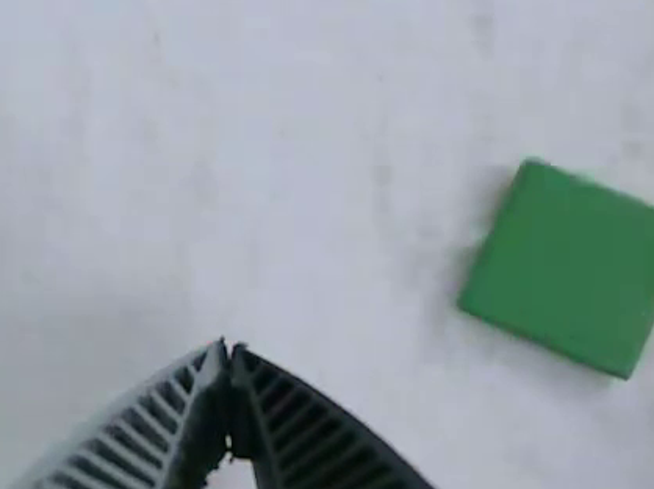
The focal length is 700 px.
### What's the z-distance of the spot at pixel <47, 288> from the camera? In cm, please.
16.3 centimetres.

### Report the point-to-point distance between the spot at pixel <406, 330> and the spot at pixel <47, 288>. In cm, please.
8.4 centimetres.

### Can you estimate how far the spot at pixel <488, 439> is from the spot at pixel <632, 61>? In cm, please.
8.7 centimetres.

